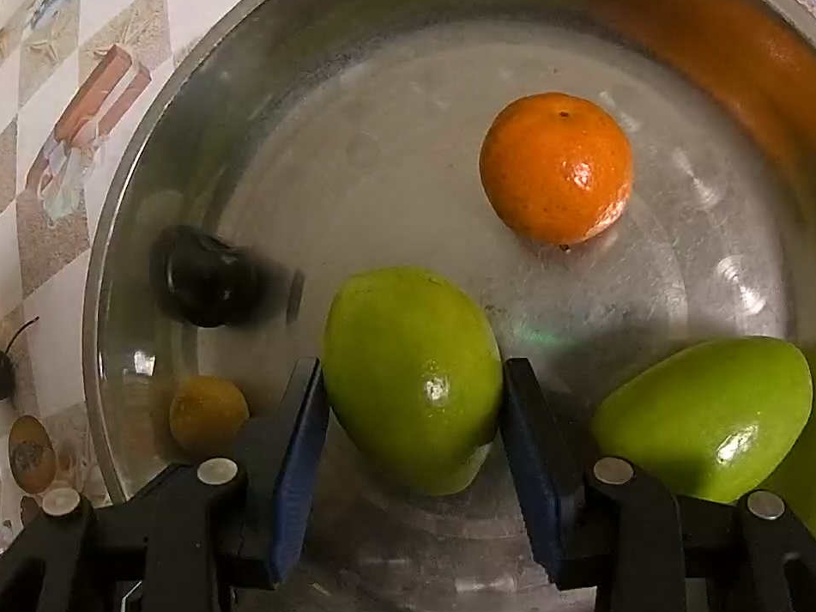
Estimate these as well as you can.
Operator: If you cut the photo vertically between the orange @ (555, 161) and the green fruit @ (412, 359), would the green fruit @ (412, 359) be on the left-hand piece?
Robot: yes
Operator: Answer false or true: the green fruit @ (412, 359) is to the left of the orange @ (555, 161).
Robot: true
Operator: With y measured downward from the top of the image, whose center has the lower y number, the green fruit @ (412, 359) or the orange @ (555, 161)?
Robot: the orange
